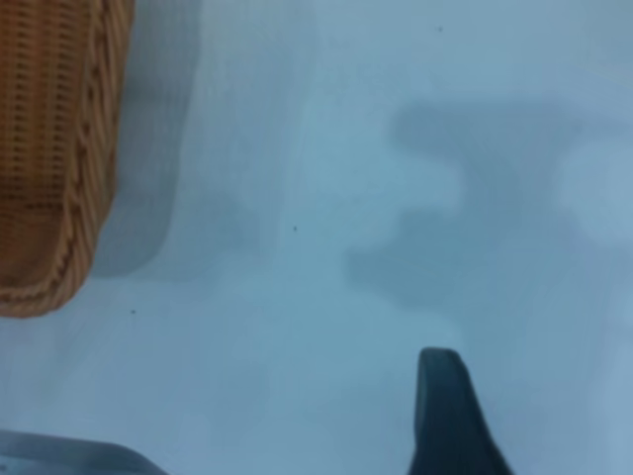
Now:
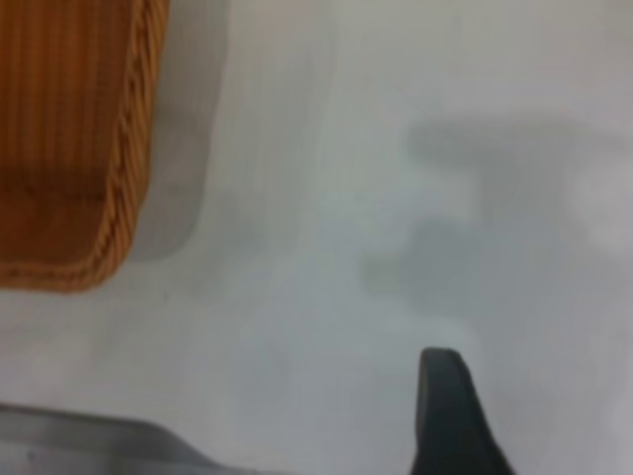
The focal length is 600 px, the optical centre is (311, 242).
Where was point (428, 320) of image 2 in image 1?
[410, 334]
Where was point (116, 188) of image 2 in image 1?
[73, 205]
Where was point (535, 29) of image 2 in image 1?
[520, 31]
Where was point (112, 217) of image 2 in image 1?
[69, 236]
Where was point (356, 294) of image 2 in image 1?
[335, 308]
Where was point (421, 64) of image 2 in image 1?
[402, 68]
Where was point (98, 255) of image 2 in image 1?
[56, 277]
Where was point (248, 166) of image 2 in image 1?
[221, 174]
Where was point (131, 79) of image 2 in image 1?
[88, 87]
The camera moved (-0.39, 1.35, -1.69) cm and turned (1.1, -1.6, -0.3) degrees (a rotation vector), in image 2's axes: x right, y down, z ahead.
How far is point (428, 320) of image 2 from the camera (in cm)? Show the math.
In image 1: (410, 334)
Lens distortion: small
With the camera's turn undone = (410, 334) rotated by (-1.1, 1.6, 0.3) degrees = (427, 347)
Shift in y = 347 − 320 = 27 px
Pixels from centre = 347 − 242 = 105 px
Depth = (focal length × move down − pixels from centre × move ahead) ÷ shift = (600 × 1.35 − 105 × (-1.69)) ÷ 27 = (810 − (-177.45)) ÷ 27 = 987.45 ÷ 27 = 36.6 cm
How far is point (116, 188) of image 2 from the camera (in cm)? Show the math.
In image 1: (73, 205)
Lens distortion: small
With the camera's turn undone = (73, 205) rotated by (-1.1, 1.6, 0.3) degrees = (93, 216)
Shift in y = 216 − 188 = 28 px
Pixels from centre = 216 − 242 = -26 px
Depth = (focal length × move down − pixels from centre × move ahead) ÷ shift = (600 × 1.35 − (-26) × (-1.69)) ÷ 28 = (810 − 43.94) ÷ 28 = 766.06 ÷ 28 = 27.4 cm
